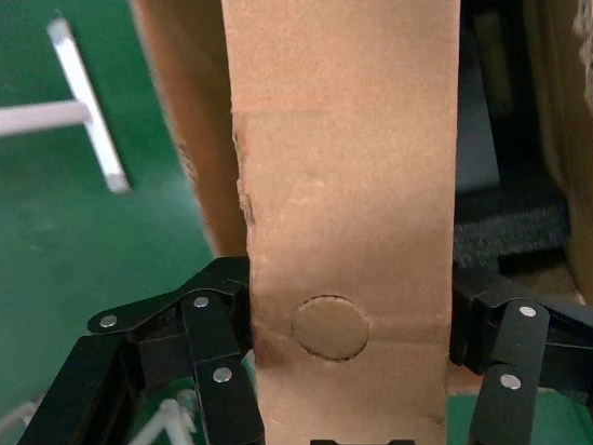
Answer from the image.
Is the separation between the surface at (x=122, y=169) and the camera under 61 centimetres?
no

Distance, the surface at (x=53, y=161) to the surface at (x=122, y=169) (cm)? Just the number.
25.7

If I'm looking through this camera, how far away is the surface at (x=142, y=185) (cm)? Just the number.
151.2

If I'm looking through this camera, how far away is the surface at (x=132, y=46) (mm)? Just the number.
1369

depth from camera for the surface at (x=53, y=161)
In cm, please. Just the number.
156.5

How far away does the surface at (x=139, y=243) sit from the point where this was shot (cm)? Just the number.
159.0

